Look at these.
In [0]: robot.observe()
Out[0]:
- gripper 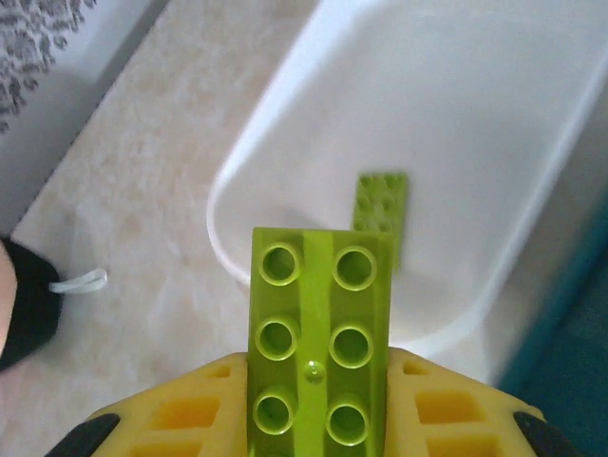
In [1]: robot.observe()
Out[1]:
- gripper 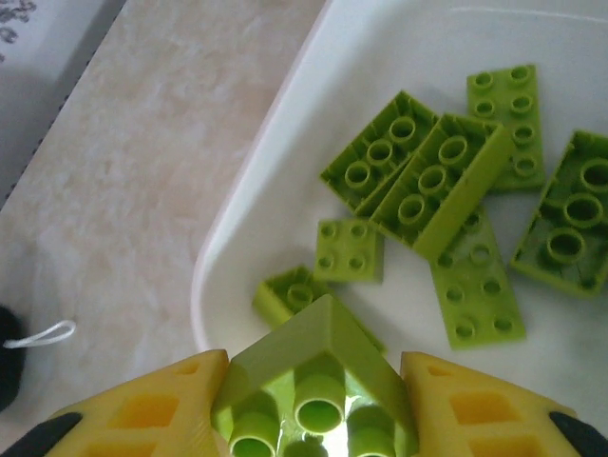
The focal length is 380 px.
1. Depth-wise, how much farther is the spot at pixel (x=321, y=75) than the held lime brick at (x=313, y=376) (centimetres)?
11.8 centimetres
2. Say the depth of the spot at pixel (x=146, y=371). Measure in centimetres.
24.9 centimetres
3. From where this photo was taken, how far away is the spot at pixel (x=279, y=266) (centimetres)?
21.5 centimetres
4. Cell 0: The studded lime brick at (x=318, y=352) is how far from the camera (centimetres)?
8.0 centimetres
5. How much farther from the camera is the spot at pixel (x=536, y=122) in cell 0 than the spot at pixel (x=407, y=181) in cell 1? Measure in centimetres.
4.0 centimetres
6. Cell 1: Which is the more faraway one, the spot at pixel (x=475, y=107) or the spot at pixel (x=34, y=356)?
the spot at pixel (x=34, y=356)
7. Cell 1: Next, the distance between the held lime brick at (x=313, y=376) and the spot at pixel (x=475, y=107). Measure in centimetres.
16.7 centimetres
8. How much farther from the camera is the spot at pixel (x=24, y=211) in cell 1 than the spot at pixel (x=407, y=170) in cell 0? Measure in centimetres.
10.4 centimetres
